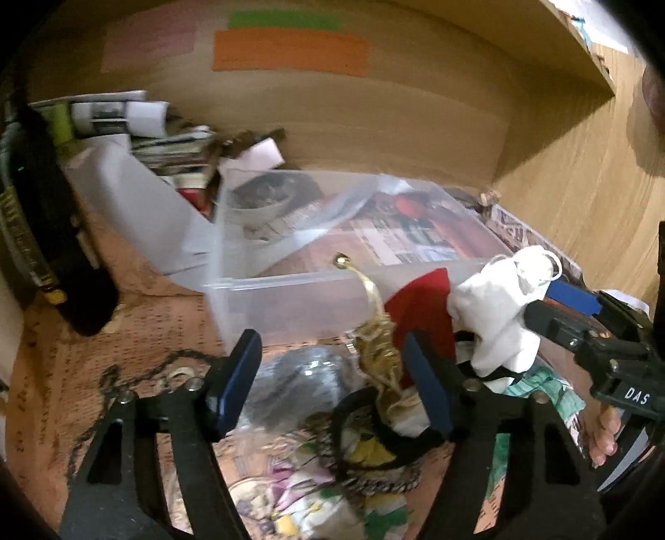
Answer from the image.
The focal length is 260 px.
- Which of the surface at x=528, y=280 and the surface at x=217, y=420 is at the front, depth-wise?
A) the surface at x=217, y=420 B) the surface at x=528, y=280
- A) the surface at x=217, y=420
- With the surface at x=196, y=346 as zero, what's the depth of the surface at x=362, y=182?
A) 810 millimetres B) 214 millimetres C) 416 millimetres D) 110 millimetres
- D) 110 millimetres
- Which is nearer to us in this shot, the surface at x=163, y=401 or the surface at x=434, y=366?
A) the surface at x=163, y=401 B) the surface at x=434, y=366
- A) the surface at x=163, y=401
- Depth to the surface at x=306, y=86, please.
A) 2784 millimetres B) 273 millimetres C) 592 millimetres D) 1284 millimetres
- B) 273 millimetres
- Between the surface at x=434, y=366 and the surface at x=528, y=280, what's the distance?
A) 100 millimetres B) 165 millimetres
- A) 100 millimetres
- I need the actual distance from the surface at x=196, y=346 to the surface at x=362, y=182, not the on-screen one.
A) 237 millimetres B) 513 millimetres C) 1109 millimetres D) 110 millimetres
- A) 237 millimetres
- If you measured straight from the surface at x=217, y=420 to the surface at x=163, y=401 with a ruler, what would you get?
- 21 millimetres
